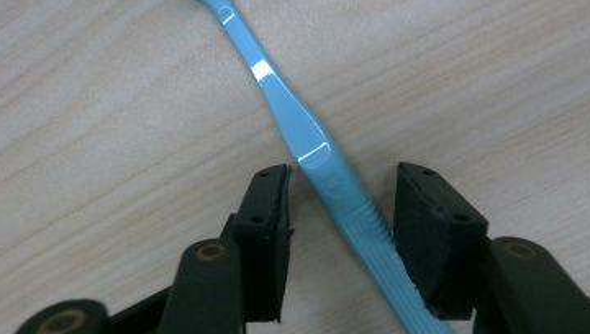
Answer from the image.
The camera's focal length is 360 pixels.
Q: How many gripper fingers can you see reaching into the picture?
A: Two fingers
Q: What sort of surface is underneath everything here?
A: It is a pale surface with a light wood-grain pattern.
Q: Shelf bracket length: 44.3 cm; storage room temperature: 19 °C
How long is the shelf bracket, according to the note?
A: The shelf bracket is 44.3 cm long.
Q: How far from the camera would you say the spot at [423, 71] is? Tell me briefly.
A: Along the camera's viewing axis, the spot at [423, 71] is 10.3 cm out.
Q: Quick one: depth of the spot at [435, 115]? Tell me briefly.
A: The range from the camera to the spot at [435, 115] is 10.5 cm.
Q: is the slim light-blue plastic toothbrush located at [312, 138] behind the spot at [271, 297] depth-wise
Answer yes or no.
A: Yes.
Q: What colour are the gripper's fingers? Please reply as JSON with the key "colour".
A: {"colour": "black"}
